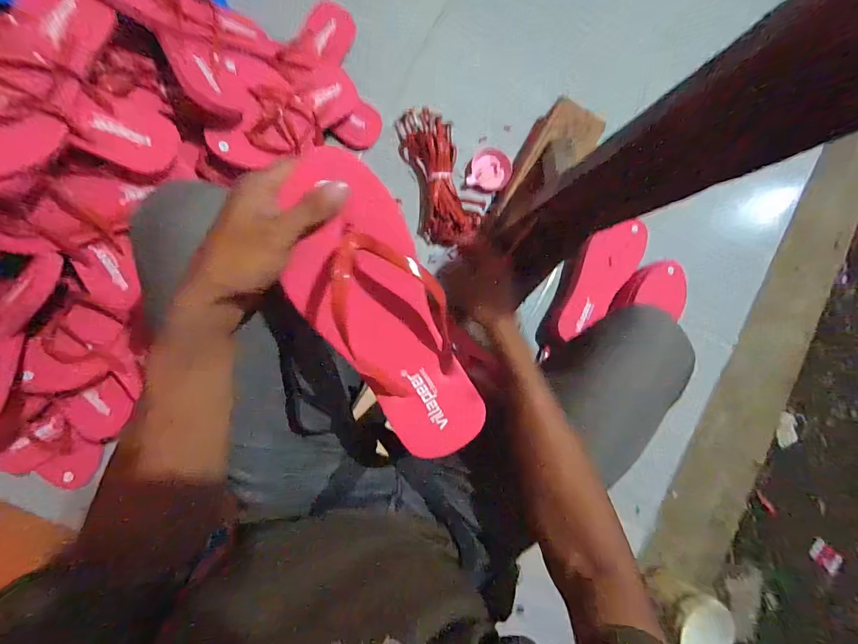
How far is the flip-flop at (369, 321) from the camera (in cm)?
27.2
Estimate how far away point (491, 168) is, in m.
0.66
